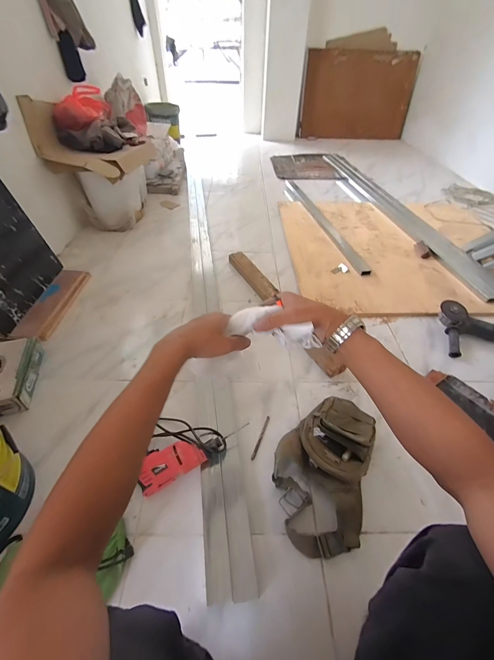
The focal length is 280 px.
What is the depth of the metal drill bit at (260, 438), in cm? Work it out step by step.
Edges: (269, 416), (251, 460)
Real size ~ 13.5 cm
Size in the image = sqrt((269 - 251)**2 + (460 - 416)**2) = 48 px
Distance from the camera = focal length * real size / size in the image = 280 * 13.5 / 48 = 78.8 cm
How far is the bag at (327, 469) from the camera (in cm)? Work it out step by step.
Edges: (334, 396), (311, 559)
Real size ~ 41.1 cm
Size in the image = sqrt((334 - 311)**2 + (559 - 396)**2) = 165 px
Distance from the camera = focal length * real size / size in the image = 280 * 41.1 / 165 = 69.7 cm
